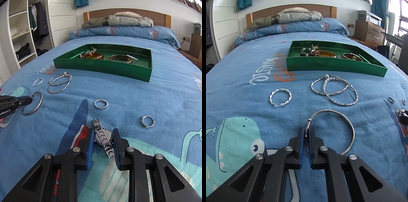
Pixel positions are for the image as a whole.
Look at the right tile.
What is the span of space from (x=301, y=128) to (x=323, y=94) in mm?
77

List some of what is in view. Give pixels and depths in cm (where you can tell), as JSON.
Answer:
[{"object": "green tray", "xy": [332, 68], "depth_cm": 21.5}, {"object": "thin silver bangle", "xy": [353, 132]}, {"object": "grey jacket", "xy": [298, 16]}, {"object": "twisted silver hoop", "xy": [280, 98]}]

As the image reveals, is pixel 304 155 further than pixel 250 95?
No

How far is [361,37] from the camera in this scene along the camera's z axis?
50.37 inches

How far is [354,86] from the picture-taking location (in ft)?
0.591

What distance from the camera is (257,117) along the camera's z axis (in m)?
0.135

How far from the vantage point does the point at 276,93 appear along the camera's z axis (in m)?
0.169

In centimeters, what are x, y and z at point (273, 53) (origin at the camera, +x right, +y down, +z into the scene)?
(-13.3, -18.7, 32.6)

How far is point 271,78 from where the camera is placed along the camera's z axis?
0.197 m

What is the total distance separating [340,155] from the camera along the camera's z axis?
0.220 ft

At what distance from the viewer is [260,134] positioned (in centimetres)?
11.8

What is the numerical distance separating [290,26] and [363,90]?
120.0 centimetres

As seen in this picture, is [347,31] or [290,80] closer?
[290,80]

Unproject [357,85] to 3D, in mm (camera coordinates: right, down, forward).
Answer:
(108, -35, 183)

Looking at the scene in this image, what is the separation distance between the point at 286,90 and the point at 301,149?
4.64 inches

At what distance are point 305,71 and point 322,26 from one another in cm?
119.0

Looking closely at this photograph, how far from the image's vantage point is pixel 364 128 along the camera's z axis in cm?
11.9

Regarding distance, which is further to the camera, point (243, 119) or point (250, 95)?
point (250, 95)
